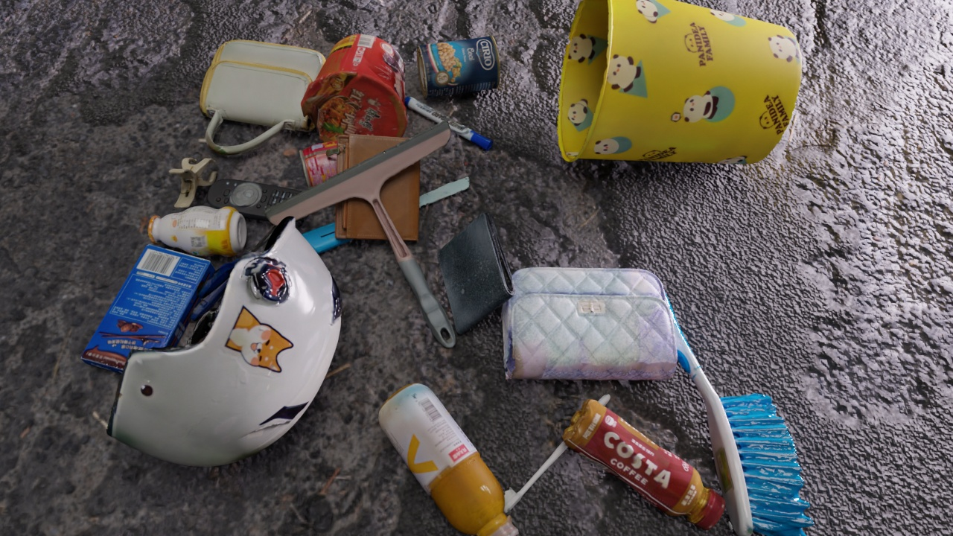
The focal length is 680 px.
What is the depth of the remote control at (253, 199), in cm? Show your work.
Opposite edges: (212, 183), (295, 195)
Physical span parallel to the image plane: about 10.9 cm
Span in the image = sqrt((295 - 212)^2 + (195 - 183)^2) = 84 px
Depth = focal length * physical span / span in the image = 680 * 10.9 / 84 = 88.2 cm
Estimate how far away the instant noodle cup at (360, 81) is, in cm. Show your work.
Opposite edges: (354, 34), (353, 134)
Physical span parallel to the image plane: about 13.6 cm
Span in the image = sqrt((354 - 353)^2 + (134 - 34)^2) = 100 px
Depth = focal length * physical span / span in the image = 680 * 13.6 / 100 = 92.5 cm
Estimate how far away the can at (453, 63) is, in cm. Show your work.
Opposite edges: (419, 73), (500, 63)
Physical span parallel to the image plane: about 11.8 cm
Span in the image = sqrt((500 - 419)^2 + (73 - 63)^2) = 82 px
Depth = focal length * physical span / span in the image = 680 * 11.8 / 82 = 97.9 cm
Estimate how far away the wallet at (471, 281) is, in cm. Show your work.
Opposite edges: (483, 213), (459, 334)
Physical span parallel to the image plane: about 14.8 cm
Span in the image = sqrt((483 - 459)^2 + (334 - 213)^2) = 123 px
Depth = focal length * physical span / span in the image = 680 * 14.8 / 123 = 81.8 cm
